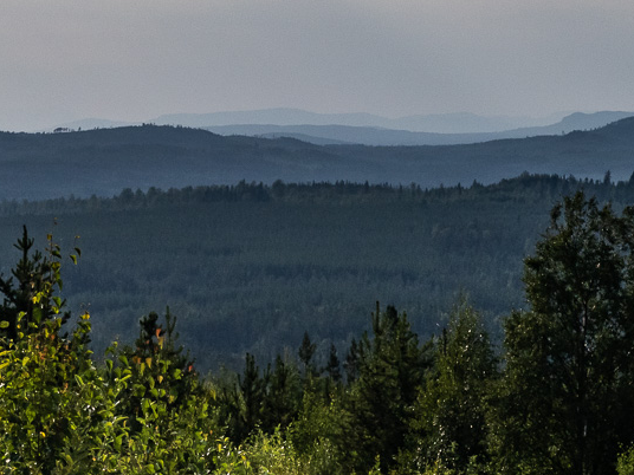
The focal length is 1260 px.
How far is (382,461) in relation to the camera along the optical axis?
49.1m

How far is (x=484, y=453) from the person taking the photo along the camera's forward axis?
138 feet

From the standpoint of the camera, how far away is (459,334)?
47.6 meters

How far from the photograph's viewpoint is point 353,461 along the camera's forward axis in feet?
160

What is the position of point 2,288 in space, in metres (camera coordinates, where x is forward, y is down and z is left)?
(41.03, 1.73, 10.41)

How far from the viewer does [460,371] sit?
143ft

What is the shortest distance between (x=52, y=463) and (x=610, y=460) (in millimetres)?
29486

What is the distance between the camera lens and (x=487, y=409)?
127 feet

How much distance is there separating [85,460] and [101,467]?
1.18 ft

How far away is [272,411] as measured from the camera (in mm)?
64699

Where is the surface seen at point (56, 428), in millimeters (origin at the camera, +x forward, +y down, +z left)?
(11256, 1730, 2355)

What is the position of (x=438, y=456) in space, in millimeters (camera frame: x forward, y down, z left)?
(41141, 6956, -3750)

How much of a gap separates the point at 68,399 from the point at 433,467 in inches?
1069

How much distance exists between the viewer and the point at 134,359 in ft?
41.4

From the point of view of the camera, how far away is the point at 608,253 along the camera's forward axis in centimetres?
3759
